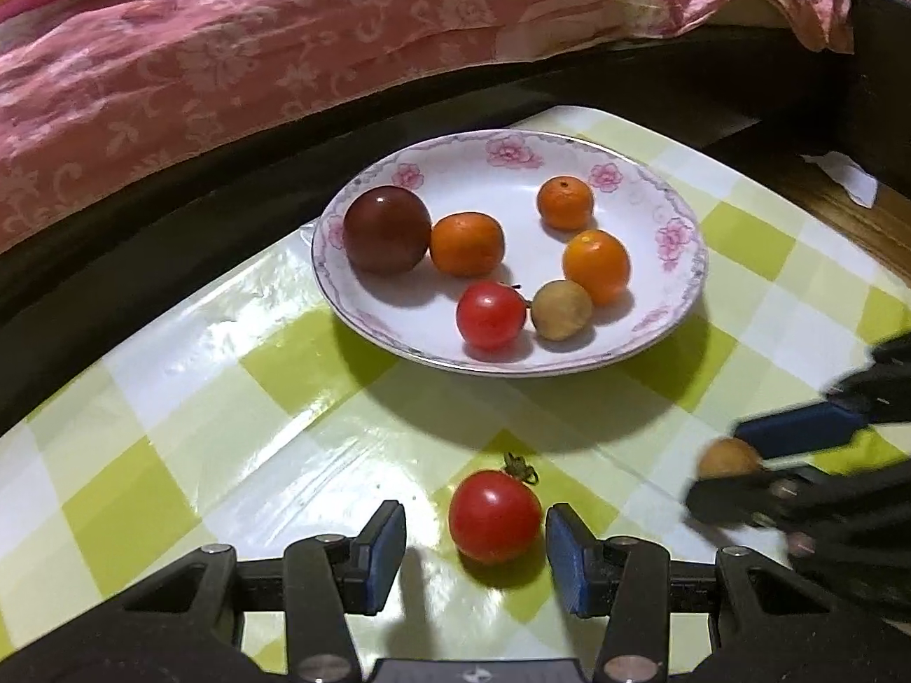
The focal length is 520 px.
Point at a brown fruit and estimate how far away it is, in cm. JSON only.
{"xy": [388, 227], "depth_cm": 22.3}
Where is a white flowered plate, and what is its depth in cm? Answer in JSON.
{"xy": [493, 173], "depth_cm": 29.1}
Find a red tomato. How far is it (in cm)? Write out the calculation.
Pixel: (489, 309)
Edge pixels: (457, 305), (521, 327)
Size in pixels = √((521 - 457)² + (327 - 305)²) = 68 px
Actual size ≈ 2.7 cm
Depth = focal length · actual size / size in pixels = 520 · 2.7 / 68 = 20.6 cm
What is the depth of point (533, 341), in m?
0.223
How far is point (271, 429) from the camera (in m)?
0.208
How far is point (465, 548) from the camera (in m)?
0.163
